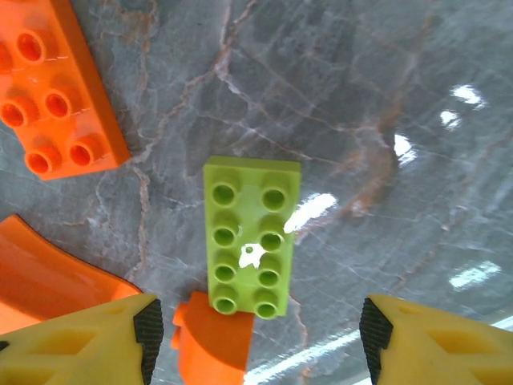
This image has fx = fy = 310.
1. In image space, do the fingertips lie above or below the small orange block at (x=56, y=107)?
below
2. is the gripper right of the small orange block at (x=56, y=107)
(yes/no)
yes
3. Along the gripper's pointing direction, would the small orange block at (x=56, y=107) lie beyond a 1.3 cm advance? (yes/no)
yes
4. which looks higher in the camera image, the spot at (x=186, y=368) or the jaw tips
the jaw tips
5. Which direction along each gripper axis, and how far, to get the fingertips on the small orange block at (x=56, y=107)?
left: 6.3 cm, then up: 5.4 cm, then forward: 2.8 cm
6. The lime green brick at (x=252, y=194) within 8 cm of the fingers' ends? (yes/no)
yes
